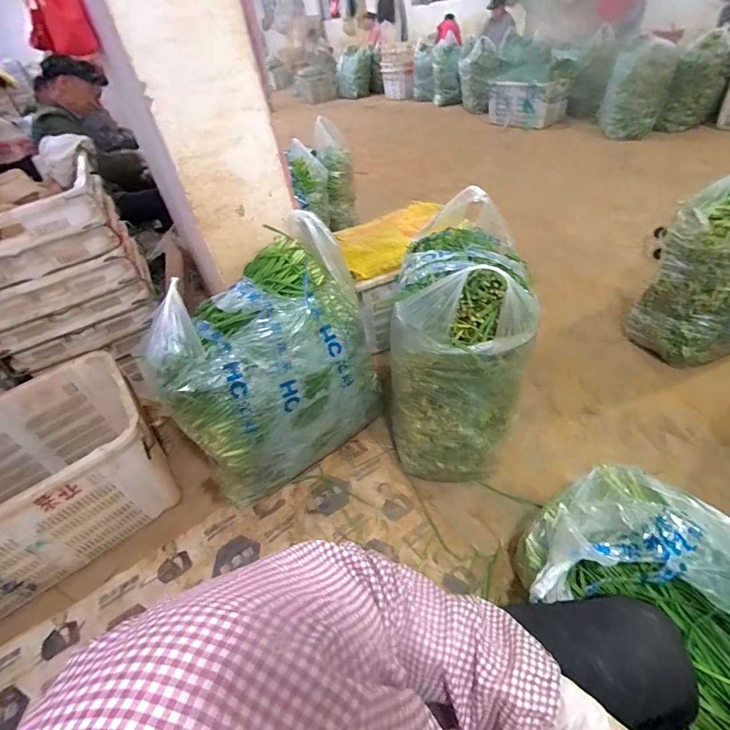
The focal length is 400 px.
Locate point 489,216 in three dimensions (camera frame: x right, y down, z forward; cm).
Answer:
(36.1, -42.8, 117.0)

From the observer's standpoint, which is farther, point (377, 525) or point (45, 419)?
point (45, 419)

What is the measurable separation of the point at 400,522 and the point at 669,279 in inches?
44.54

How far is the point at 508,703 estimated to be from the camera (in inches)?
12.98

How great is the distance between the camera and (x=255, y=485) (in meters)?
1.141

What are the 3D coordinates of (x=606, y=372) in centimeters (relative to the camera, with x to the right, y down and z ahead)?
(84.7, 2.7, 142.0)

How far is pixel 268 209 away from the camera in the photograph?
1.150 meters

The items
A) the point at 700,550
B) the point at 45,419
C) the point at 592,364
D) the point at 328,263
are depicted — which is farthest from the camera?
the point at 592,364

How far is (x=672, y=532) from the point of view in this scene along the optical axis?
75.2 cm

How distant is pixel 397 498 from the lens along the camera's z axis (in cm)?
112.5

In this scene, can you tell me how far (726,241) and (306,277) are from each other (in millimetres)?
1146

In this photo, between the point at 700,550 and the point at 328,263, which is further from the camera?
the point at 328,263

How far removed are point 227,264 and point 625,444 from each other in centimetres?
129.1

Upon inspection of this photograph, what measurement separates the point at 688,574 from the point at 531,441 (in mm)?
621

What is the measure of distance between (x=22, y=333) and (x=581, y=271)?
7.346 ft

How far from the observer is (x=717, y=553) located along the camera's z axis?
728 mm

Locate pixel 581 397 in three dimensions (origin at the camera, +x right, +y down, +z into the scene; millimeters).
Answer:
(688, 104, 1286)

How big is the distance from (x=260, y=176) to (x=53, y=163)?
3.373ft

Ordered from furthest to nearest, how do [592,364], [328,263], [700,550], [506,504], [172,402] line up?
[592,364] > [506,504] > [328,263] > [172,402] > [700,550]

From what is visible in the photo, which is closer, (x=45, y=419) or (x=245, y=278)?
(x=245, y=278)

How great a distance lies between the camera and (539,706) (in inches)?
12.90

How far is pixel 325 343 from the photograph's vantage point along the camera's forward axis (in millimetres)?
1049

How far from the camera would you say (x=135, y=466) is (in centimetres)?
106.9
